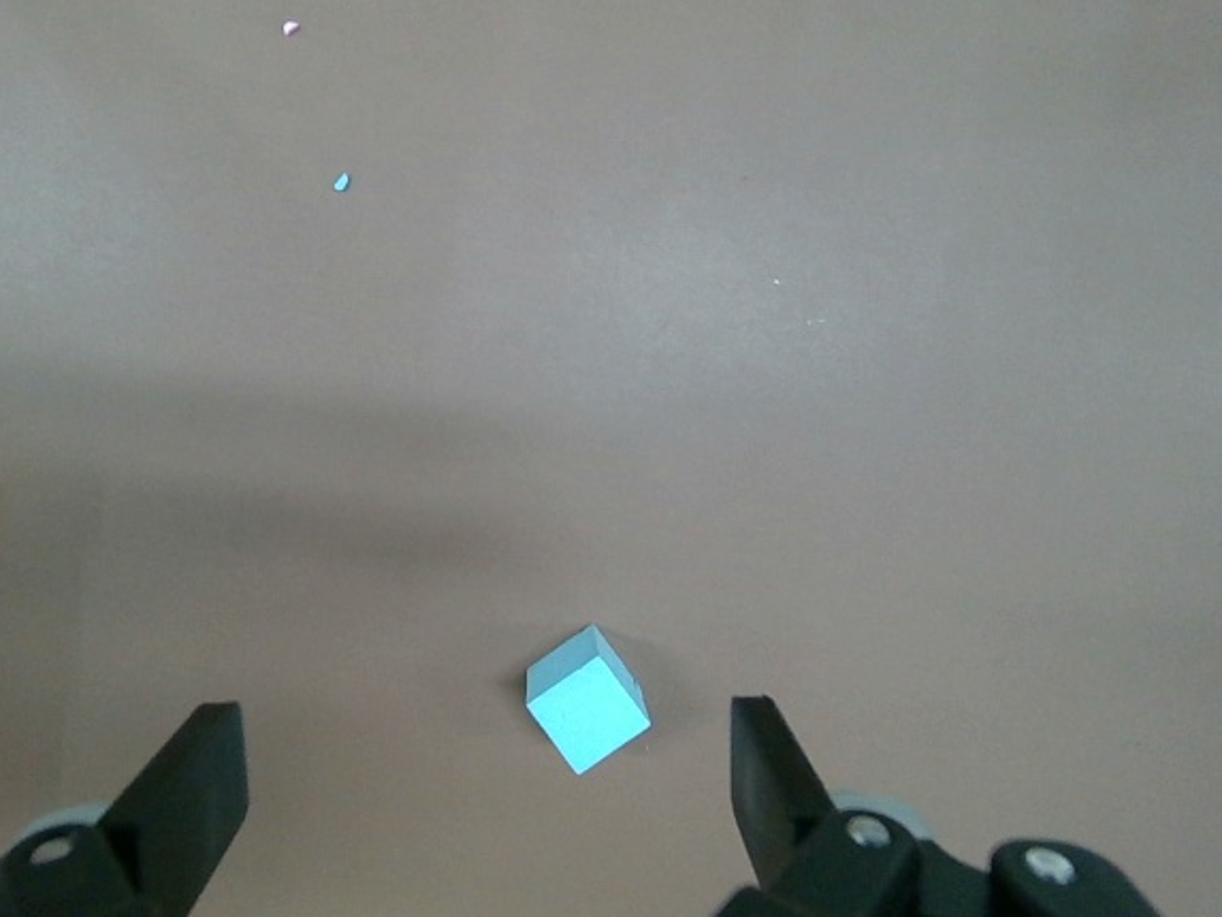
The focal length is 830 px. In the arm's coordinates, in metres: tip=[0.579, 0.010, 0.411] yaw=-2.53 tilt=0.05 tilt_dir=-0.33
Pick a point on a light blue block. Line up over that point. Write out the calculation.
Light blue block: at (585, 698)
Going straight down, the gripper lands at: (543, 452)
Gap right in the picture ≈ 0.027 m
Gap up in the picture ≈ -0.152 m
Picture right, in the arm's axes = (cos(yaw), sin(yaw)) = (cos(-2.53), sin(-2.53)) = (-0.819, -0.574)
Picture up, in the arm's axes = (-sin(yaw), cos(yaw)) = (0.574, -0.819)
Move = gap right * picture right + gap up * picture up = 0.027 * (-0.819, -0.574) + (-0.152) * (0.574, -0.819) = (-0.109, 0.109) m
New position = tip + move = (0.579, 0.010) + (-0.109, 0.109) = (0.470, 0.119) m
Length of the move = sqrt((-0.109)^2 + 0.109^2) = 0.154 m
Lined up already (within 0.02 m)? 0.154 >= 0.02, so no
